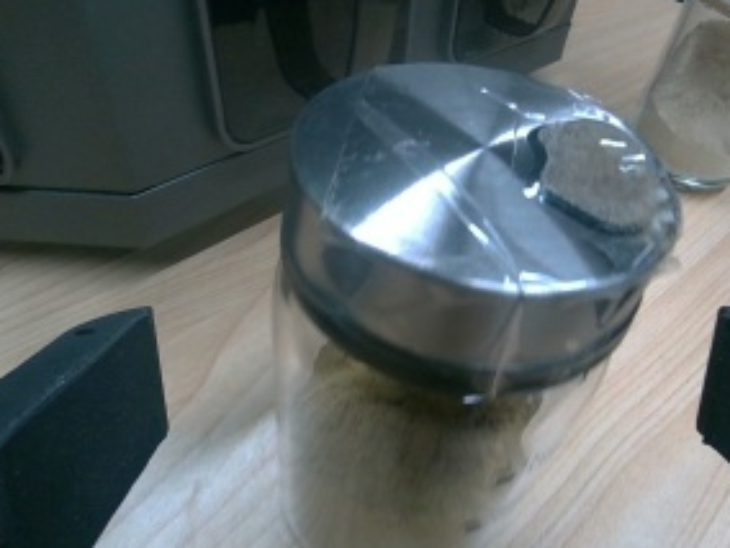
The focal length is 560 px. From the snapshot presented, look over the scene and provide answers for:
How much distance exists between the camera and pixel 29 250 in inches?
6.73

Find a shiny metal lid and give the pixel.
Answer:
(469, 325)

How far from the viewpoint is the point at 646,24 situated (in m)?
0.388

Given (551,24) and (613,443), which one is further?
(551,24)

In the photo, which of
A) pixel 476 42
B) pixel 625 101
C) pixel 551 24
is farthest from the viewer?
pixel 625 101

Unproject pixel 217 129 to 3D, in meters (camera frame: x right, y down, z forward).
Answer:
(-0.040, -0.039, 0.154)

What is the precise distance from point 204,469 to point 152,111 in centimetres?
8.6

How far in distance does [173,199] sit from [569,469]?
126 mm

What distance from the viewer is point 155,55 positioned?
0.131m

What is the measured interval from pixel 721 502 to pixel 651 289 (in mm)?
76

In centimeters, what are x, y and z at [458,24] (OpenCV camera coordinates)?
(3.5, -9.3, 20.8)

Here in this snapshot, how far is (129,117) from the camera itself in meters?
0.134

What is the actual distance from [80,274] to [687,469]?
0.176 m

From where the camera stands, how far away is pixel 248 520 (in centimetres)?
12.1

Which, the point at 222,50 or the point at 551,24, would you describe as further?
the point at 551,24

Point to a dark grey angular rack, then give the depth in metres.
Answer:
[96, 93], 0.128 metres

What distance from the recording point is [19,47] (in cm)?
12.1

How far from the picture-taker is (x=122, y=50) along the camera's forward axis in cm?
12.5

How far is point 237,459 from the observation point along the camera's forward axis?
13.1 centimetres
